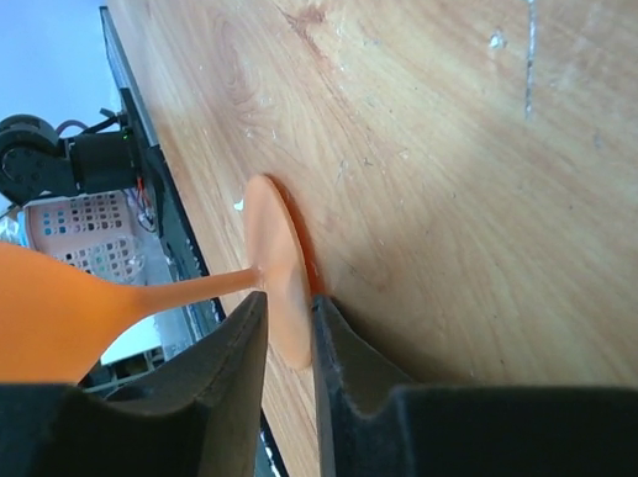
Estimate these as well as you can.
Input: Compute the depth of the point at (67,473) in camera coordinates. Tell me briefly.
Output: 3.7 centimeters from the camera.
Input: camera to the point at (226,340) distance pls
Tell me briefly.
Output: Looks like 10.3 centimeters.
Input: Quick check: how far is the point at (226,340) from the point at (537,183)? Tell me briefly.
Output: About 6.8 centimeters.
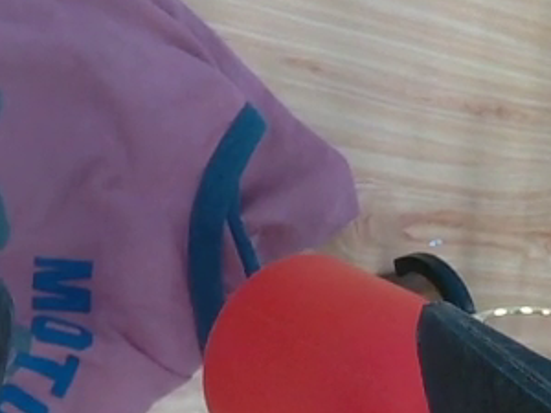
Input: Compute the depth of the point at (179,223) in camera coordinates. Tell me briefly.
Output: 33.0 centimeters from the camera.
Input: camera to the point at (41,133) distance pls
Tell me briefly.
Output: Looks like 30.2 centimeters.
Input: Quick check: how far is the point at (322,221) from the point at (133,357)? Tell me briefly.
Output: About 13.0 centimeters.
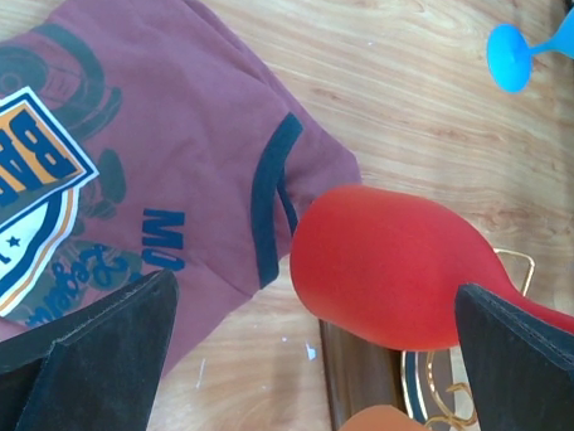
Input: Compute the depth of the point at (348,290) in camera coordinates. Tell me briefly.
Output: 22.6 centimeters from the camera.
Input: camera to the point at (179,255) distance pls
Tell me briefly.
Output: Looks like 32.5 centimeters.
Input: Quick check: how far is the point at (462,261) from the point at (348,290)? Tell me briefly.
Output: About 5.4 centimeters.
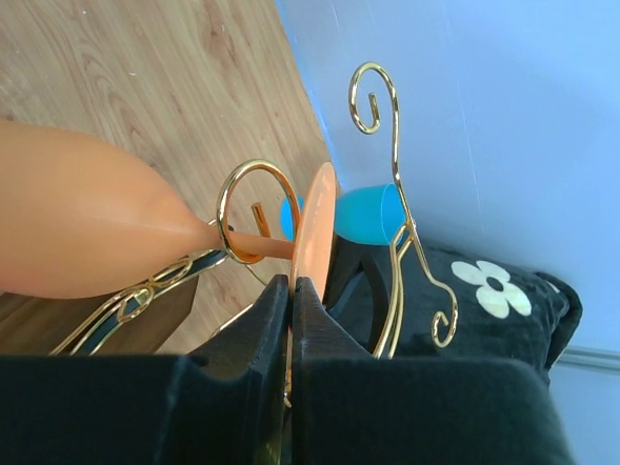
Input: Compute the depth of the point at (547,141) in camera coordinates. Tell me briefly.
Output: 57.2 centimeters from the camera.
Input: camera to the point at (16,271) distance pls
Tell me briefly.
Output: Looks like 13.8 centimeters.
Input: Quick check: how far is the point at (245,140) from the point at (108,56)? Tell me briefly.
Output: About 20.1 centimeters.
